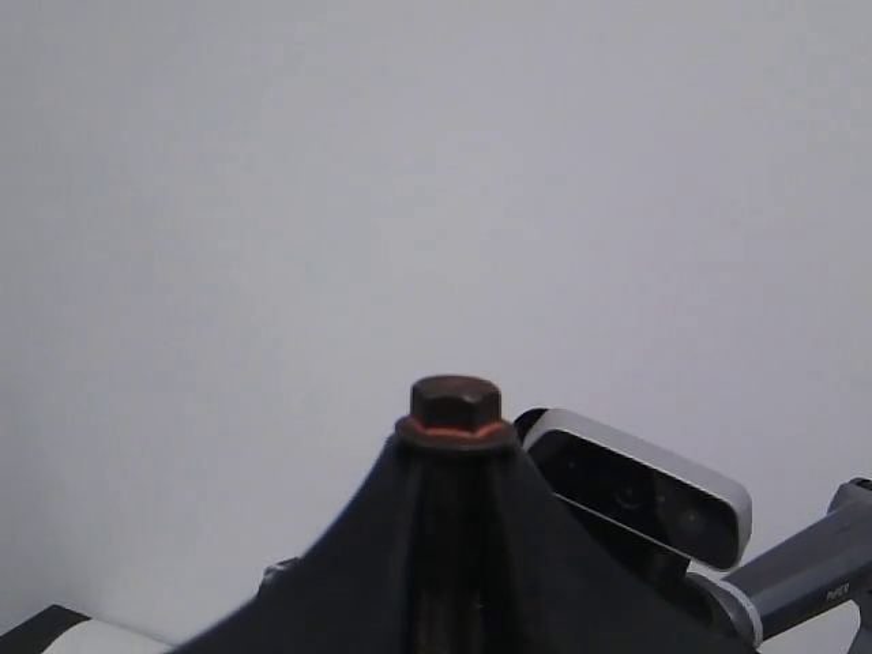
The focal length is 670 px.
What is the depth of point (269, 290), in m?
0.706
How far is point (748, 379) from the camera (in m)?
0.631
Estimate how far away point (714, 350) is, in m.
0.632
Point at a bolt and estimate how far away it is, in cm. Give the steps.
Pixel: (455, 405)
Edge pixels: (411, 399), (500, 407)
Apparent size = sqrt((500 - 411)**2 + (407 - 399)**2) = 89 px
True size ~ 1.5 cm
Distance from the camera = focal length * true size / apparent size = 670 * 1.5 / 89 = 11.3 cm
